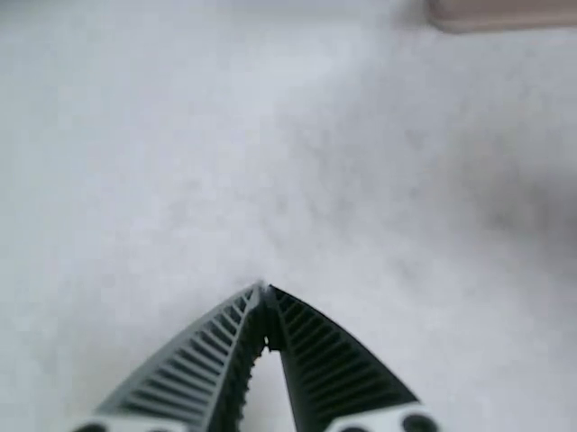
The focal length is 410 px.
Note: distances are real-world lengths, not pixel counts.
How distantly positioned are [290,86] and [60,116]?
0.148 metres

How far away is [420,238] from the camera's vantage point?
16.7 centimetres

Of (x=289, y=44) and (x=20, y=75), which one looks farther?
(x=20, y=75)

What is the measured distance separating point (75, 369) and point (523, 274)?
0.189 metres

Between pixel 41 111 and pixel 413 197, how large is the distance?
0.782 feet

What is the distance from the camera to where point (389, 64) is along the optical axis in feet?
0.689

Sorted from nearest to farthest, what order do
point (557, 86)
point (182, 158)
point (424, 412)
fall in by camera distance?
point (424, 412), point (557, 86), point (182, 158)

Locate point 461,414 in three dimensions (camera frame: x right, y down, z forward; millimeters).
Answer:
(59, 67, 138)

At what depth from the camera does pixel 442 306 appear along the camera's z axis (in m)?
0.154

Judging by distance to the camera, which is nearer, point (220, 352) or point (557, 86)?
point (220, 352)

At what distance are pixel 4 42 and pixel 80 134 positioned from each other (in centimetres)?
14.4

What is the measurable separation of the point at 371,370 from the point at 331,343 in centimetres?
1.3

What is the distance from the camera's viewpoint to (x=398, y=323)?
0.155 meters

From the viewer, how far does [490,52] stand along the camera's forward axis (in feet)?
0.648

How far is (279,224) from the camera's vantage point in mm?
186

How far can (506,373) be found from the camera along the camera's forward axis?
140 mm

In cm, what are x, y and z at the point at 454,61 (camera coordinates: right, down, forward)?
(8.2, -7.6, 20.0)

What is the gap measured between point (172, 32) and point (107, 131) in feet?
0.263

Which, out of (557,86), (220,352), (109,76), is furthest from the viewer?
(109,76)

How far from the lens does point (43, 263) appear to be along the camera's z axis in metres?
0.210

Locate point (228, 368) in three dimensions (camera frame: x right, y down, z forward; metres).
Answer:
(-0.014, 0.035, 0.093)

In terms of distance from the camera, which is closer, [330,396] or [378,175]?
[330,396]

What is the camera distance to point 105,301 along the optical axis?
0.191 m
